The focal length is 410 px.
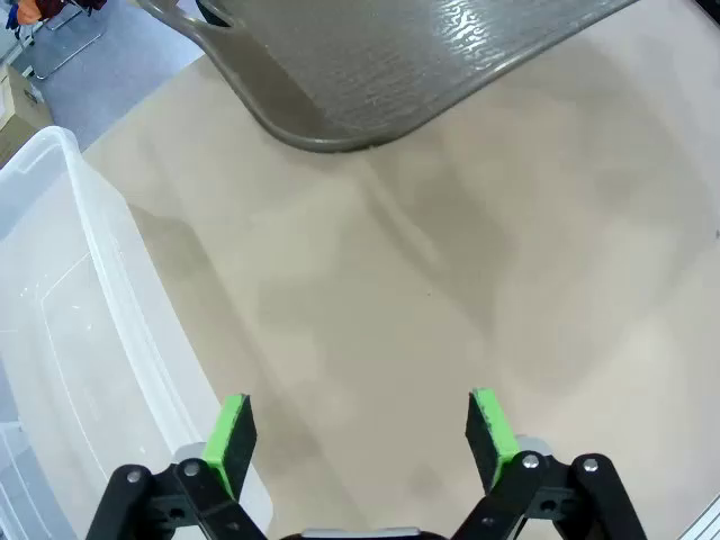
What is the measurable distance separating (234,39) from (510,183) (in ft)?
0.89

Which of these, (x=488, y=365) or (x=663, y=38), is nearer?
(x=488, y=365)

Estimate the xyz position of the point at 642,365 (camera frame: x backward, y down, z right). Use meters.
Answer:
(-0.234, 0.065, 0.199)

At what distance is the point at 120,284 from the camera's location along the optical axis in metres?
0.19

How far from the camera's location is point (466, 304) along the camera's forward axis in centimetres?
25.7

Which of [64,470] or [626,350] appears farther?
[64,470]

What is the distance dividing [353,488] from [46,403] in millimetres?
287

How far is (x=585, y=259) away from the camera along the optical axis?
252 millimetres

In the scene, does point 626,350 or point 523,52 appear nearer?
point 626,350

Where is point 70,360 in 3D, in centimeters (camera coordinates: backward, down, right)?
(-28.2, 7.5, -25.3)

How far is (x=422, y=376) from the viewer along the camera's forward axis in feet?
0.83

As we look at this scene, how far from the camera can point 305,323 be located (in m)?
0.27

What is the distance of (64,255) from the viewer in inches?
11.80

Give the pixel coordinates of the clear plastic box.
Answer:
[66,338]

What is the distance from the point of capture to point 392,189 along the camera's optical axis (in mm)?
276

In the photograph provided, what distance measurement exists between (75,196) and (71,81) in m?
2.10

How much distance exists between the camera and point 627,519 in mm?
69

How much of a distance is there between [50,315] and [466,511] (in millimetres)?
380
